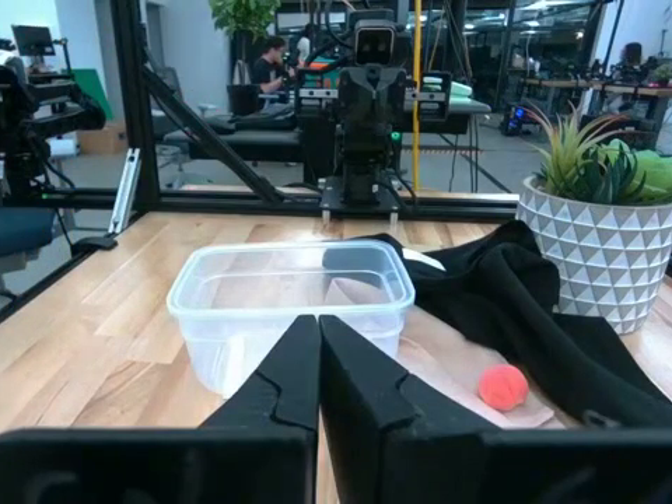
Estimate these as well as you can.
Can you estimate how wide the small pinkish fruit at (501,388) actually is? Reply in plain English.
The real-world width of the small pinkish fruit at (501,388) is close to 3.4 cm.
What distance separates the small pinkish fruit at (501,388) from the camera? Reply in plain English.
The distance from the camera to the small pinkish fruit at (501,388) is 33.4 cm.
